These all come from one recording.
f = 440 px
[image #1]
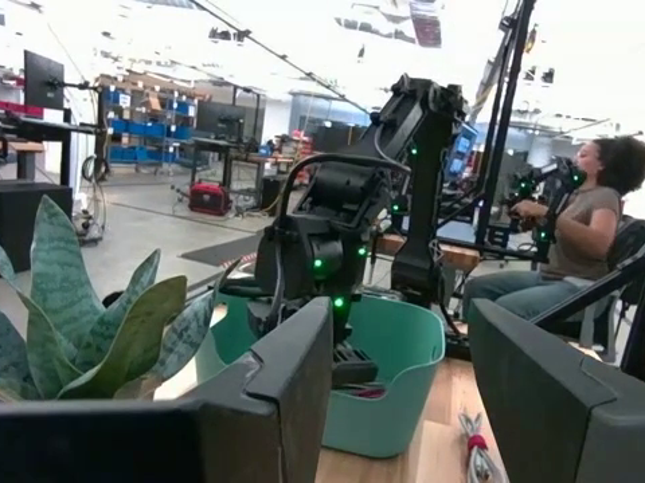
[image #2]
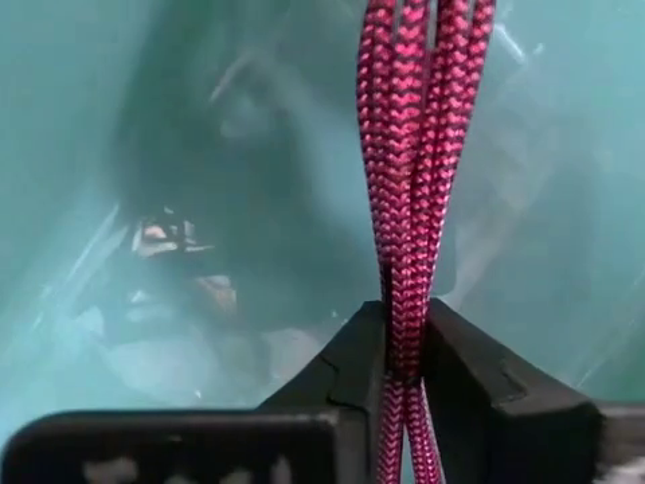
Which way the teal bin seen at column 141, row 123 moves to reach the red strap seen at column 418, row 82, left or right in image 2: right.
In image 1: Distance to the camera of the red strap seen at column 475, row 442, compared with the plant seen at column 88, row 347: farther.
